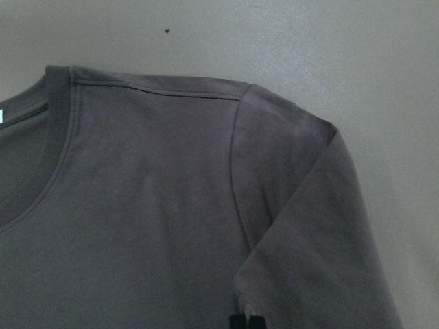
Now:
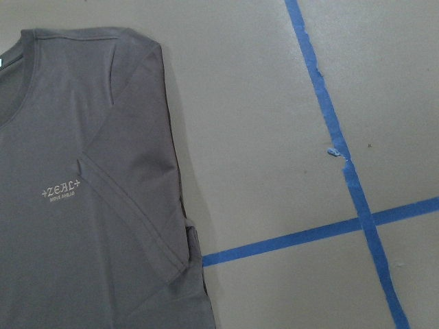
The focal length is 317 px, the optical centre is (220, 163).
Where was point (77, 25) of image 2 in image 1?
[152, 68]
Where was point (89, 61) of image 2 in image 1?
[179, 130]
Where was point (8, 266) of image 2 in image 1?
out of view
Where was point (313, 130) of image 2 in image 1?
out of view
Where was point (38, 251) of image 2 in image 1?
out of view
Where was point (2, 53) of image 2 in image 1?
[4, 100]
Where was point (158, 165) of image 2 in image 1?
out of view
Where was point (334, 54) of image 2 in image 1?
out of view
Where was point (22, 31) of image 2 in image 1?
[48, 67]
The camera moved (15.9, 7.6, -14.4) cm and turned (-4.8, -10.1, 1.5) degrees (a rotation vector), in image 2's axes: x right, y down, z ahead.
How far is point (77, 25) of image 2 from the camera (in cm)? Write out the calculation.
Match in image 1: (152, 68)
Lens distortion: small
Corrected for the turn = (152, 68) rotated by (4.8, 10.1, -1.5) degrees = (205, 42)
Shift in x = 205 - 77 = 128 px
Pixels from centre = 205 - 220 = -15 px
Depth = (focal length * move right - pixels from centre * move ahead) / shift = (317 * 15.9 - (-15) * (-14.4)) / 128 = (5040.3 - 216) / 128 = 4824.3 / 128 = 37.7 cm
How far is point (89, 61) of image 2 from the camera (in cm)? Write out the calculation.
Match in image 1: (179, 130)
Lens distortion: small
Corrected for the turn = (179, 130) rotated by (4.8, 10.1, -1.5) degrees = (234, 104)
Shift in x = 234 - 89 = 145 px
Pixels from centre = 234 - 220 = 14 px
Depth = (focal length * move right - pixels from centre * move ahead) / shift = (317 * 15.9 - 14 * (-14.4)) / 145 = (5040.3 - (-201.6)) / 145 = 5241.9 / 145 = 36.2 cm
